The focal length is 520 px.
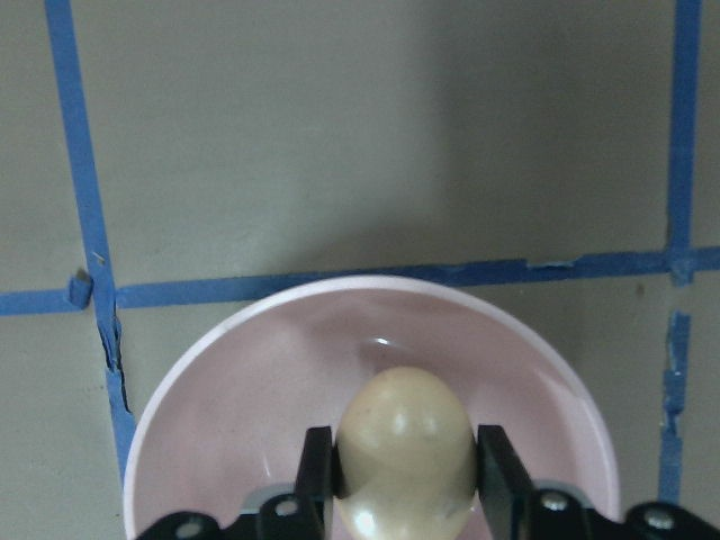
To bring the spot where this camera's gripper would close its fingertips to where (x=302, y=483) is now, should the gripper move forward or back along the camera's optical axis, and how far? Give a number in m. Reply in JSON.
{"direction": "back", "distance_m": 0.037}

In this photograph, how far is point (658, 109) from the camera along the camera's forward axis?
214mm

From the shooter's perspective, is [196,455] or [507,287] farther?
[507,287]

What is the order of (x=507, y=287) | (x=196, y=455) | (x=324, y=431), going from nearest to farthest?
(x=324, y=431), (x=196, y=455), (x=507, y=287)

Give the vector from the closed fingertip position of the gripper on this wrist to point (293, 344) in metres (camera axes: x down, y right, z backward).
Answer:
(-0.027, -0.042, -0.055)

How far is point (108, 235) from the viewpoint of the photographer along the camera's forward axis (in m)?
0.23

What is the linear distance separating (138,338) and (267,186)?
0.295ft

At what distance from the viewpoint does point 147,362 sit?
235mm

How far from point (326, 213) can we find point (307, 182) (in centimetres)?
1.5

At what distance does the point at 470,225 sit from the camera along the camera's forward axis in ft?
0.73

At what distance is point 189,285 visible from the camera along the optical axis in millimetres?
229

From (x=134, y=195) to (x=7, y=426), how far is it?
126 mm

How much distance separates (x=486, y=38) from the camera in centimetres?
21.1

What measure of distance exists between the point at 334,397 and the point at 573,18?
0.19 metres

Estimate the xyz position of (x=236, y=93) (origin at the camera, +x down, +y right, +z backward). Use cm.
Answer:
(-7.3, -5.3, -21.6)

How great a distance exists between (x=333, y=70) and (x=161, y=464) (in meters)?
0.17

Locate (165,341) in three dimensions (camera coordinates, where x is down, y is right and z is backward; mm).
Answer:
(33, -89, -234)

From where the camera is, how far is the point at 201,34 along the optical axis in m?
0.21

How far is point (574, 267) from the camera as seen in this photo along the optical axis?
0.22 metres

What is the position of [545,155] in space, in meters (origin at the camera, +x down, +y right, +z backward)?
(-0.047, 0.075, -0.218)

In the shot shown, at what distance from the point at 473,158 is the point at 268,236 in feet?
0.31

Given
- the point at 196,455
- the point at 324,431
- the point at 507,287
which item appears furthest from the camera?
the point at 507,287

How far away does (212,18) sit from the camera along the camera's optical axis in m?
0.21

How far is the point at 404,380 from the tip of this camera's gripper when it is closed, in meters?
0.02

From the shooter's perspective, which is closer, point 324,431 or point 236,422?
point 324,431

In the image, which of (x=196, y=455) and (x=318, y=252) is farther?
(x=318, y=252)

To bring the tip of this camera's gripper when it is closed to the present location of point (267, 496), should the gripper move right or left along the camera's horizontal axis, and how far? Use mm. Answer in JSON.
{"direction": "left", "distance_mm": 34}
